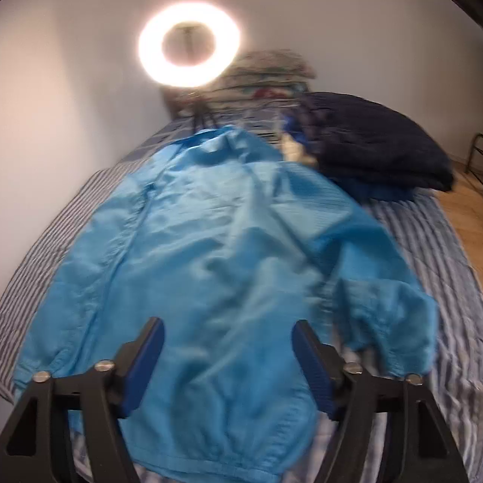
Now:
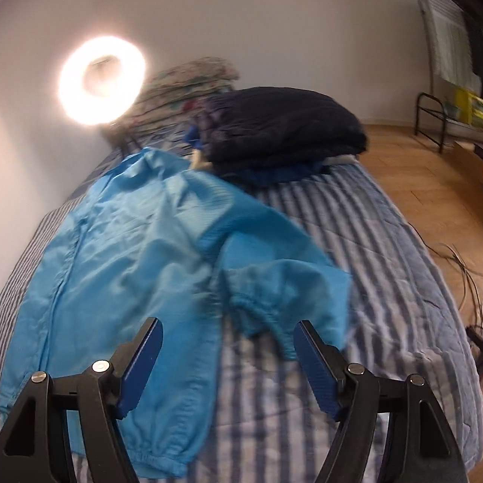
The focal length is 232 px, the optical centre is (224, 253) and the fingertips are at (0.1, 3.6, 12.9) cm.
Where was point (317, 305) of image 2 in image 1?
[418, 329]
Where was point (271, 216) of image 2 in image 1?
[381, 233]
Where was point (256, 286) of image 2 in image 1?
[378, 302]
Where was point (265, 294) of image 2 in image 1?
[382, 311]
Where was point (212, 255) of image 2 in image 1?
[323, 260]
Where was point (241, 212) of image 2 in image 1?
[356, 223]
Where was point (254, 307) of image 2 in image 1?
[371, 322]
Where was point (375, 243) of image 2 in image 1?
[451, 280]
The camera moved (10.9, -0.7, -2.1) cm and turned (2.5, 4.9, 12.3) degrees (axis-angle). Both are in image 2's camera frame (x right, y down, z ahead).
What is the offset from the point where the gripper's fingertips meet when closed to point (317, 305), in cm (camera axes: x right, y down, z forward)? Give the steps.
Same point in image 1: (418, 329)
Lens distortion: too large to triangulate
Estimated depth: about 20.1 cm
Right of the camera: about 8.7 cm
Down from the camera: about 4.9 cm
Offset = (right, down, depth) - fingertips = (8.7, 4.9, 20.1) - (0.1, 3.6, 12.9) = (8.6, 1.3, 7.2) cm
Is that point where the fingertips would close? no
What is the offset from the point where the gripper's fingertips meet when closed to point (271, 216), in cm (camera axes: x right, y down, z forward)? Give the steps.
Same point in image 1: (381, 233)
Lens distortion: too large to triangulate
Estimated depth: about 29.0 cm
Right of the camera: about 6.1 cm
Down from the camera: about -4.6 cm
Offset = (right, down, depth) - fingertips = (6.1, -4.6, 29.0) - (0.1, 3.6, 12.9) = (6.0, -8.2, 16.1) cm
Is that point where the fingertips would close? no
